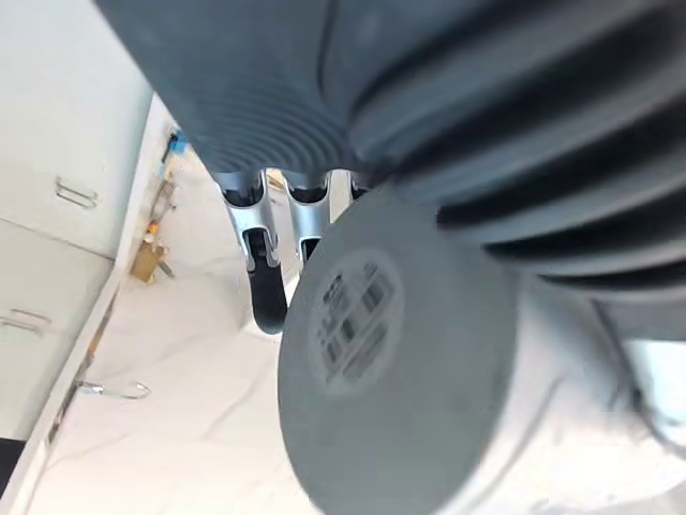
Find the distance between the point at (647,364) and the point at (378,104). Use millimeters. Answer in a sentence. The straight-line distance between the point at (647,364) and the point at (378,104) is 69 mm.
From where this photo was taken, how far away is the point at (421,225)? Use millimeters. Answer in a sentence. The point at (421,225) lies at roughly 71 mm from the camera.
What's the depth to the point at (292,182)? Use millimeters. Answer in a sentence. The photo places the point at (292,182) at a depth of 123 mm.
